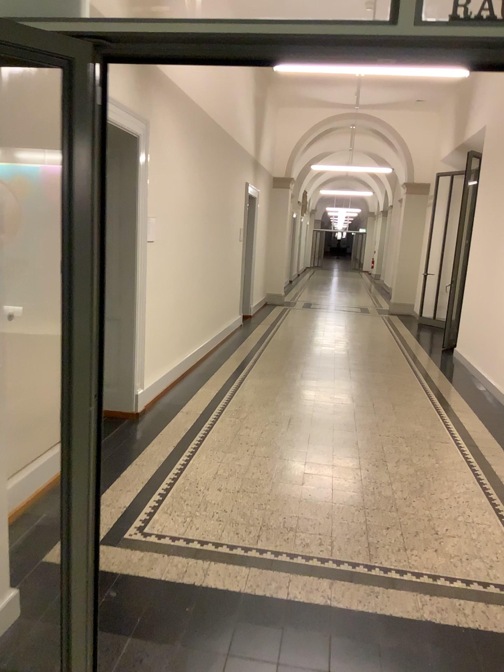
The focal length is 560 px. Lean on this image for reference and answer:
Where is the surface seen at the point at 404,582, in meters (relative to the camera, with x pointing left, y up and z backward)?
(-0.75, -1.24, -2.71)

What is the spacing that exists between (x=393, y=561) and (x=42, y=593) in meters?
1.88

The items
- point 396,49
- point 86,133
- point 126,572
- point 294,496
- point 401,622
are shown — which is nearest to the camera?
point 396,49

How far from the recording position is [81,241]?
1.60 m

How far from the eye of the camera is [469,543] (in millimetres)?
3127

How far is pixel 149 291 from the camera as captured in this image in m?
4.79

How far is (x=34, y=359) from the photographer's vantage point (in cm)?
154

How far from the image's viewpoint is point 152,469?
3.78 metres

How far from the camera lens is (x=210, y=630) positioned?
2309 millimetres

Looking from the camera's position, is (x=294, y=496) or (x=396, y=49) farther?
(x=294, y=496)

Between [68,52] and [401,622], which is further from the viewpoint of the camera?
[401,622]

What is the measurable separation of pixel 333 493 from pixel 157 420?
177 centimetres

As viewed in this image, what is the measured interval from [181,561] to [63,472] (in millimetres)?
1394

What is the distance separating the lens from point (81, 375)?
1.65m

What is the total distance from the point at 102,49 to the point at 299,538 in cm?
254

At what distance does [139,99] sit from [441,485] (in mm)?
3664

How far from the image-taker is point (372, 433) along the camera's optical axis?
15.6ft

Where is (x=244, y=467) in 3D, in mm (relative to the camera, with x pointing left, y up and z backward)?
(49, -982, -3945)

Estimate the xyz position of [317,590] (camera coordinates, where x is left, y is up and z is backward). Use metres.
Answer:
(-0.31, -1.23, -2.61)

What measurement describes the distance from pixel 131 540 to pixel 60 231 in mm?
1973

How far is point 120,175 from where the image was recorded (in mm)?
4625

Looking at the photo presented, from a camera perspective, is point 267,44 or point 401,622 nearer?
point 267,44

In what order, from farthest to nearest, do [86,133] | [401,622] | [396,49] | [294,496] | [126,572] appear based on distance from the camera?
[294,496] > [126,572] > [401,622] > [86,133] > [396,49]
